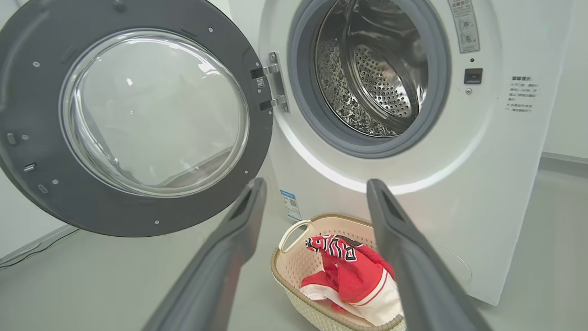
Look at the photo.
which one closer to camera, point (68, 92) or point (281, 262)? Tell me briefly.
Looks like point (68, 92).

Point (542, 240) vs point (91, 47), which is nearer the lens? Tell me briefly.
Looks like point (91, 47).

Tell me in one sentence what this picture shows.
A white front-loading washing machine stands with its round door open, and a basket holding red and white clothing sits on the floor in front of it.

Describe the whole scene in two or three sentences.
A white front-loading washing machine has its grey-rimmed door swung open to the left, showing a metal drum with clothing inside. Below it on the pale floor is a light-coloured basket with red and white fabric that has dark lettering on it. Two dark gripper fingers reach into view from the bottom.

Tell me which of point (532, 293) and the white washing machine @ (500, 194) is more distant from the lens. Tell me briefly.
Point (532, 293) is further.

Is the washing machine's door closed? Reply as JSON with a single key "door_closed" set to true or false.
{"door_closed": false}

